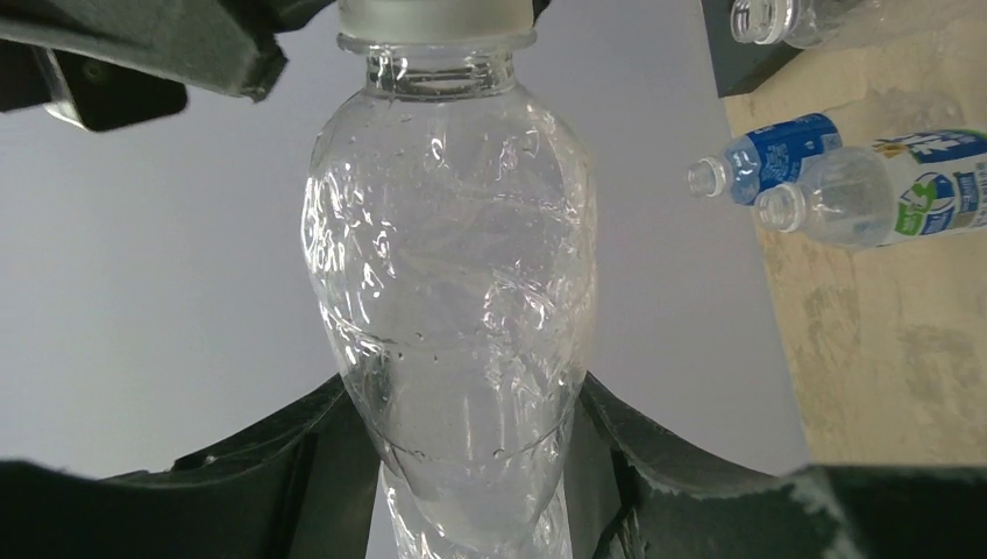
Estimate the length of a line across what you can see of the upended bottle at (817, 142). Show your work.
Real size: about 21.4 cm
Edges: (690, 191), (945, 94)
Size in pixels = sqrt((945 - 690)^2 + (191 - 94)^2) = 273 px
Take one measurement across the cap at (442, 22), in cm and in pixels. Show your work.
Real size: about 3.0 cm
Edges: (340, 22), (533, 22)
Size in pixels = 533 - 340 = 193 px
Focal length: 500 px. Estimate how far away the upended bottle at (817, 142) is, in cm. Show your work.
Distance = focal length * real size / size in pixels = 500 * 21.4 / 273 = 39.2 cm
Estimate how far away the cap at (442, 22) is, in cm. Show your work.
Distance = focal length * real size / size in pixels = 500 * 3.0 / 193 = 7.8 cm
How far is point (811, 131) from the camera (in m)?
0.378
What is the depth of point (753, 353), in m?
0.704
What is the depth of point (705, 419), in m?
0.697
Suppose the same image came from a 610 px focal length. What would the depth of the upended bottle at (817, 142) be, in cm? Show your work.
Distance = focal length * real size / size in pixels = 610 * 21.4 / 273 = 47.8 cm
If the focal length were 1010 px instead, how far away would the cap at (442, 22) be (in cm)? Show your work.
Distance = focal length * real size / size in pixels = 1010 * 3.0 / 193 = 15.7 cm
